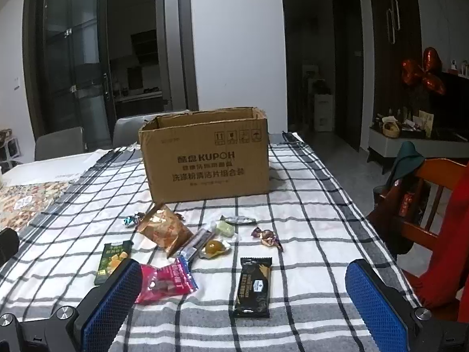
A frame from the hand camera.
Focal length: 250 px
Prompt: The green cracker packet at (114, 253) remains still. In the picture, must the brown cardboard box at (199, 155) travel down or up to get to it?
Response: Down

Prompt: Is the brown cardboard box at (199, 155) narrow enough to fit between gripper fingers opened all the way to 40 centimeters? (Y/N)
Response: Y

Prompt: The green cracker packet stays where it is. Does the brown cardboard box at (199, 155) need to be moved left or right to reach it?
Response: Left

